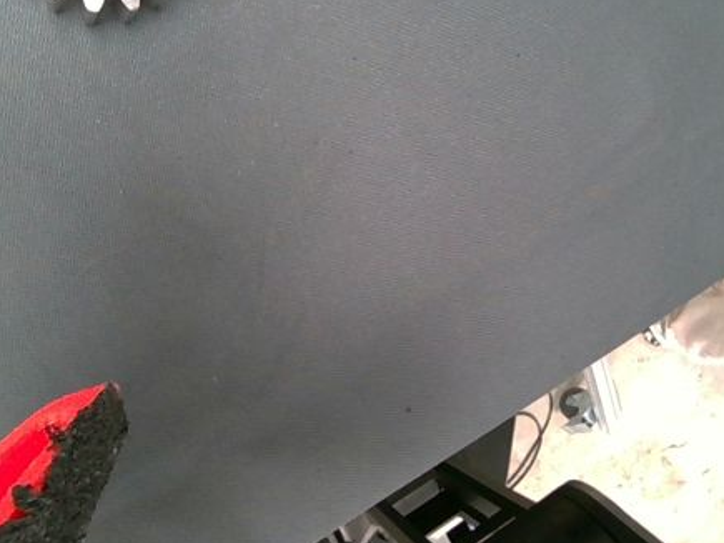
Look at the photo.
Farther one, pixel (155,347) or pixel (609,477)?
pixel (609,477)
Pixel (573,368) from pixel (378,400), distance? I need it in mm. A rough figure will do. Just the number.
85
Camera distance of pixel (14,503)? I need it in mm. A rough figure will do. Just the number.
72
